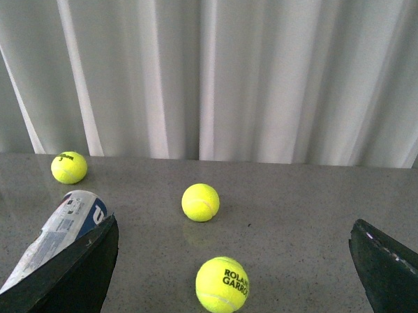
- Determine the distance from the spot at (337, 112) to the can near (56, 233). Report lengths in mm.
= 630
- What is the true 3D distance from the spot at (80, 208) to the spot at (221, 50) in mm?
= 399
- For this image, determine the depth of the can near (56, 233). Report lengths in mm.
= 374
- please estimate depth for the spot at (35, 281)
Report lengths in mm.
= 66
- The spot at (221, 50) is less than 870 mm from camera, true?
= yes
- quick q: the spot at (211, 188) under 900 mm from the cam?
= yes
